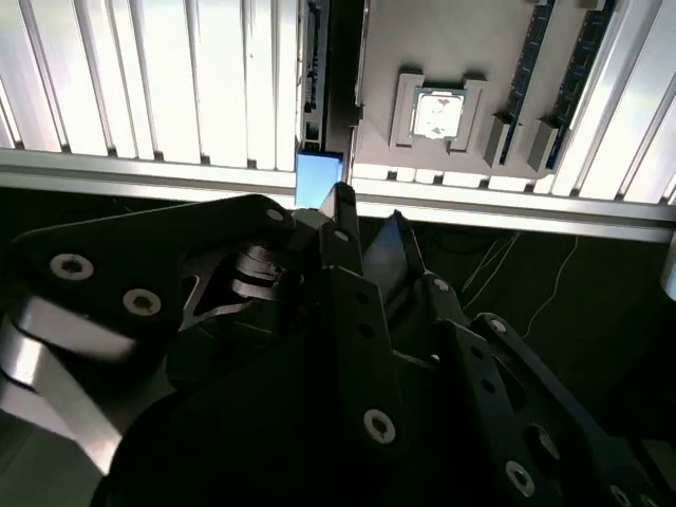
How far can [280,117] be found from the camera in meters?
0.333

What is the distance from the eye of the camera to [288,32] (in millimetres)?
299

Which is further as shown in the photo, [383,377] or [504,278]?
[504,278]

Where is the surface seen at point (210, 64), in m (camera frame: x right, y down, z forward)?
(-0.095, -0.140, 0.312)

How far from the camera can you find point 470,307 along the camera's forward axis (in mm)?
1506

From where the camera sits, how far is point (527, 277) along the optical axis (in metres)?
1.440

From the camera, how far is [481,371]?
0.088 metres

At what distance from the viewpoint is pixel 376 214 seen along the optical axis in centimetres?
37.6

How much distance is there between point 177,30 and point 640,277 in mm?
1632

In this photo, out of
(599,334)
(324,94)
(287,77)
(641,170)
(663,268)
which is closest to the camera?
(324,94)

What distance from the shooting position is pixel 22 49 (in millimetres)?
309

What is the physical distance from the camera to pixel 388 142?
33.1cm

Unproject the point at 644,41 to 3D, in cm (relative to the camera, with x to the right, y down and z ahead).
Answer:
(22.0, -15.0, 29.5)

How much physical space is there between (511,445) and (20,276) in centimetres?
8.5

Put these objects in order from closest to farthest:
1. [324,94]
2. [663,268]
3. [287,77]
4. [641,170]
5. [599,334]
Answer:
[324,94] < [287,77] < [641,170] < [663,268] < [599,334]

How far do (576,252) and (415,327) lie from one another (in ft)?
4.882

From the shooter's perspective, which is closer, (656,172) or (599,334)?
(656,172)

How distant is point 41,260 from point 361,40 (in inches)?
5.49

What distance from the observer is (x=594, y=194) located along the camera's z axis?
0.359 metres

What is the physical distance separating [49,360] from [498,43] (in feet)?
1.052

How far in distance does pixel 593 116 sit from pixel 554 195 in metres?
0.070

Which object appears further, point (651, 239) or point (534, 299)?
point (534, 299)

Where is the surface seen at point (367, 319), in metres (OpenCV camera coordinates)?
(0.006, 0.014, 0.087)
